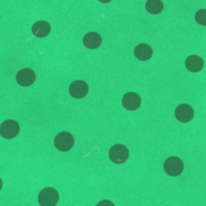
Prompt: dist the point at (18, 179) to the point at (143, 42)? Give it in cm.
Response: 8.5

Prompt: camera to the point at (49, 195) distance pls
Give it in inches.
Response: 6.9

